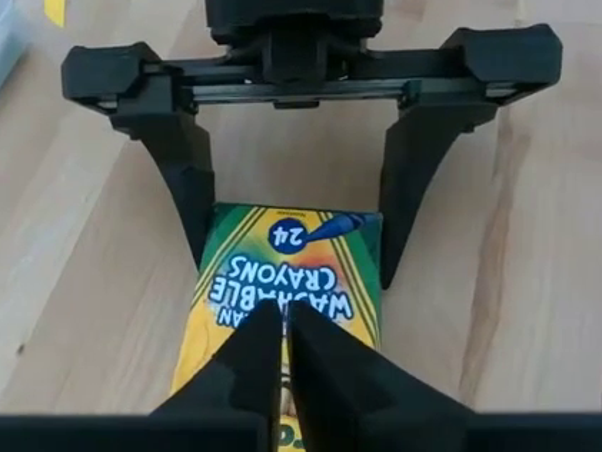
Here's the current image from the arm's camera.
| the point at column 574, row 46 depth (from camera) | 10 in |
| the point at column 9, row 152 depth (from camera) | 10 in |
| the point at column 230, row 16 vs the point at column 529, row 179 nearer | the point at column 230, row 16 |
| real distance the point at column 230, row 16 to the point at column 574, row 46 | 8 in |
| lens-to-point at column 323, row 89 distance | 7 in |
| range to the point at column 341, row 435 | 3 in |
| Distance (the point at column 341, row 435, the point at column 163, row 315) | 6 in |
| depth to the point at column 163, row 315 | 8 in |
